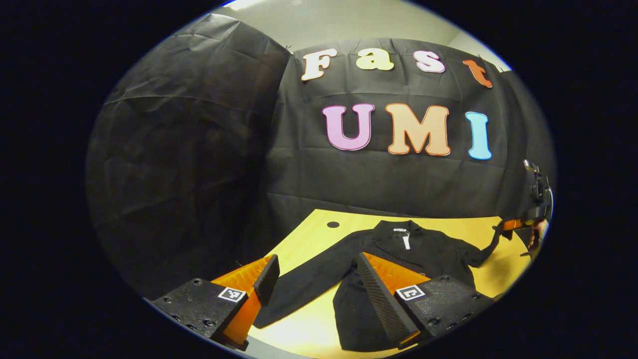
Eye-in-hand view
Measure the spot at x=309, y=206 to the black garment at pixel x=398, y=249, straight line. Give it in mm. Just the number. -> 651
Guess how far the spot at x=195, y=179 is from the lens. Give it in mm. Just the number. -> 448
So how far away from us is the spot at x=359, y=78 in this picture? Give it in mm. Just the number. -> 709
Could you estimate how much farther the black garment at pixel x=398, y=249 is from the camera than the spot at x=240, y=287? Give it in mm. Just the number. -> 331
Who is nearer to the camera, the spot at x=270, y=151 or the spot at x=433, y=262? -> spot at x=433, y=262
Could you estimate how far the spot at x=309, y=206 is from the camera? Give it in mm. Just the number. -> 972
